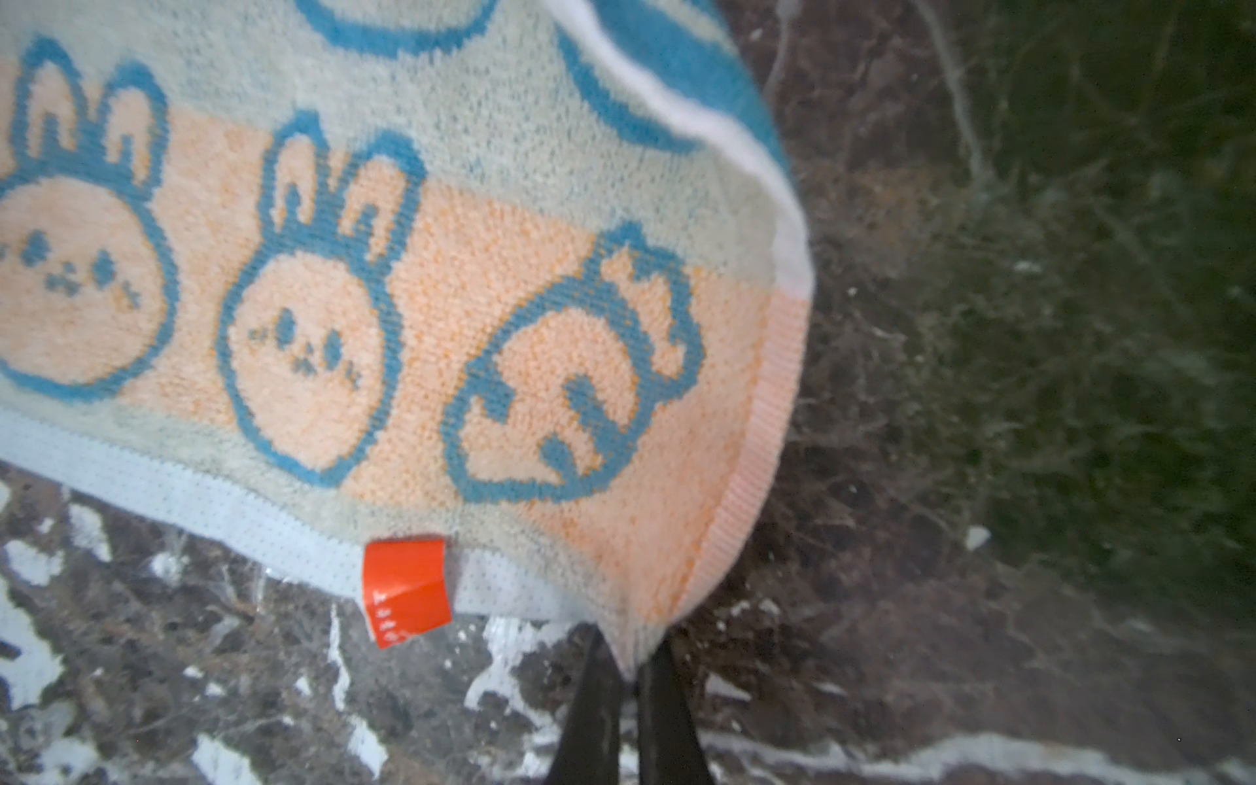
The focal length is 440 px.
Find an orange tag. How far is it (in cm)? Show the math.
Location: (403, 568)
Edges: (401, 542), (410, 637)
Size in pixels = √((410 − 401)² + (637 − 542)²) = 95 px
True size ≈ 1.9 cm
Distance = focal length × true size / size in pixels = 440 × 1.9 / 95 = 8.8 cm
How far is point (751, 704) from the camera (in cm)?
9.7
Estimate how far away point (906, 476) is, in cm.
9.0
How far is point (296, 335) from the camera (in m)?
0.089
